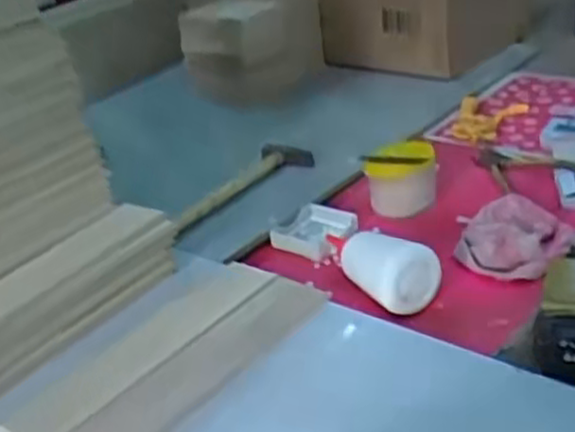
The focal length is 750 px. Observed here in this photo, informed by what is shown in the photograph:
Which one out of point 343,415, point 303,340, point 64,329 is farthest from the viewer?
point 64,329

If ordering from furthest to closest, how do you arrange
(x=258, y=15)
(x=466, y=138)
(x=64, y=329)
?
(x=258, y=15), (x=466, y=138), (x=64, y=329)

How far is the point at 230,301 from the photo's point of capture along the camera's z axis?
69.7cm

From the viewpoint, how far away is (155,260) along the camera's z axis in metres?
0.750

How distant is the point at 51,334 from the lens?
2.229ft

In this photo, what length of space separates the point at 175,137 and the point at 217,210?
0.355 m

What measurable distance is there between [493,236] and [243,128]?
0.536 m

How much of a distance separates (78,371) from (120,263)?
5.59 inches

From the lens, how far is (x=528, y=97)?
1.124 meters

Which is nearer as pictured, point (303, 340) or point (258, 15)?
point (303, 340)

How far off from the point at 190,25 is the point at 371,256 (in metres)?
0.666

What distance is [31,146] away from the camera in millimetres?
709

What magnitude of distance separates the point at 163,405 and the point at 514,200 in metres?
0.413

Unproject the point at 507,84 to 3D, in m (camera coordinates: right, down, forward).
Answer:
(0.351, -0.210, 1.184)

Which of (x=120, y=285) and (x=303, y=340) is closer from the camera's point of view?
(x=303, y=340)

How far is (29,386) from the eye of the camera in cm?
62.4

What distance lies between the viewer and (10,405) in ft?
1.990

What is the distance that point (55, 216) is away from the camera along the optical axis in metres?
0.734

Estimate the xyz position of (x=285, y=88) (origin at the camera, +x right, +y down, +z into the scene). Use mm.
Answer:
(-4, -211, 1239)

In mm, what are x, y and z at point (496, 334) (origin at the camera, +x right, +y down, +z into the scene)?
(180, 102, 638)

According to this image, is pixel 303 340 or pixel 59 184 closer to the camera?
pixel 303 340

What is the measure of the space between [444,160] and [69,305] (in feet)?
1.564

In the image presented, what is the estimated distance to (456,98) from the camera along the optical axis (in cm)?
119.5
